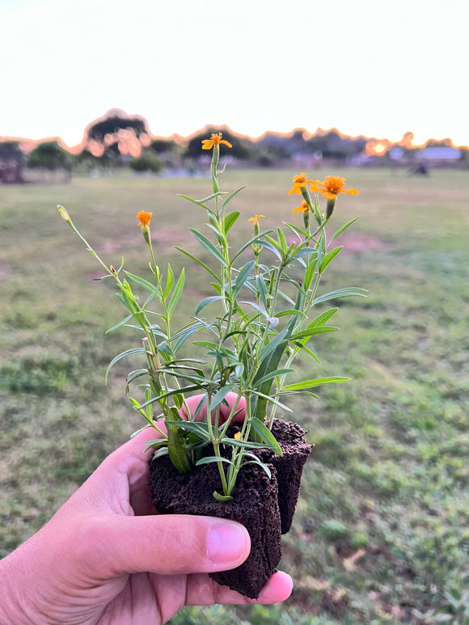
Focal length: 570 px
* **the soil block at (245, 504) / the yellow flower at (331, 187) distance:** 12.7 centimeters
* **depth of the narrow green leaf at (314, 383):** 23.7 centimeters
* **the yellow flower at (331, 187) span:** 1.6 centimeters
